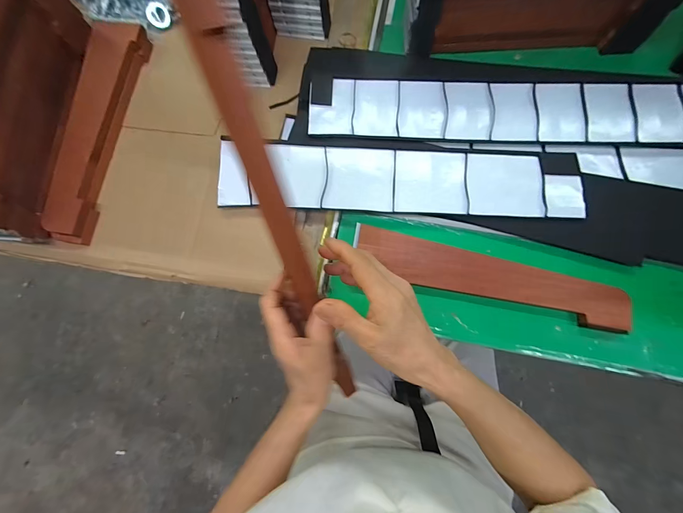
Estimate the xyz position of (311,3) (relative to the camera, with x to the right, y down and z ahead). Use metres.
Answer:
(-0.044, -0.370, 0.429)

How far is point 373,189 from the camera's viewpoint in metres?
0.404

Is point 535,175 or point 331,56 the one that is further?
point 331,56

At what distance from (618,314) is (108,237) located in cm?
68.9

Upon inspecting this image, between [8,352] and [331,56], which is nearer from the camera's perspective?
[331,56]

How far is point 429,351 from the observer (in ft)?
0.750

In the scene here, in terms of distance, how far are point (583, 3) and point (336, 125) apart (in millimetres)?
378

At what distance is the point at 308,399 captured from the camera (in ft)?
0.921

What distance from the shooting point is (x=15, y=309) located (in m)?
1.189

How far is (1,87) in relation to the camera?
36.6cm

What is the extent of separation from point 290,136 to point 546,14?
410mm

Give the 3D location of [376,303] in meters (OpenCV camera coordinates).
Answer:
(0.026, 0.035, 0.220)

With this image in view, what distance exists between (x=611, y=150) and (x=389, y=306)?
43.3cm

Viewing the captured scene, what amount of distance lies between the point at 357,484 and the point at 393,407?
281 mm

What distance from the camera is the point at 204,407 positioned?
1012 mm

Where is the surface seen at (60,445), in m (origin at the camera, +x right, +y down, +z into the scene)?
(-0.968, 0.652, 1.013)

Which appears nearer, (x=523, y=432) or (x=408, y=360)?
(x=408, y=360)

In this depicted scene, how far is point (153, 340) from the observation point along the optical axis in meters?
1.075

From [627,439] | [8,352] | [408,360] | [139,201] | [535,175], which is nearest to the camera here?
[408,360]

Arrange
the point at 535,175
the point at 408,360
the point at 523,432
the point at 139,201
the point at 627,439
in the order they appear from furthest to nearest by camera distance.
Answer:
the point at 627,439, the point at 139,201, the point at 535,175, the point at 523,432, the point at 408,360

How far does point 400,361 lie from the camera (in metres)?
0.224

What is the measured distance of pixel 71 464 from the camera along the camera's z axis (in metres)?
1.037

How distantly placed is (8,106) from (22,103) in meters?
0.018
